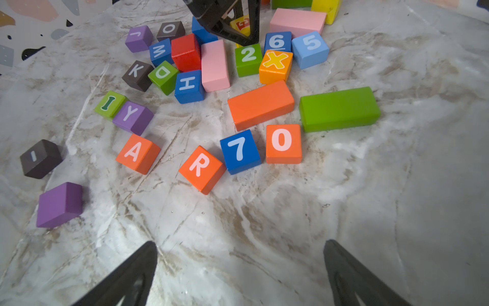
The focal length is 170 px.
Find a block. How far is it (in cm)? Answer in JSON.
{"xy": [345, 109], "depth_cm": 14.7}
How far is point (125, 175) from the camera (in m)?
0.175
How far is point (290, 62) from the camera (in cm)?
17.1
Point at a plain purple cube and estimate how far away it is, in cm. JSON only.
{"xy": [60, 202], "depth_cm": 15.9}
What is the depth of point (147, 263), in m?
0.087
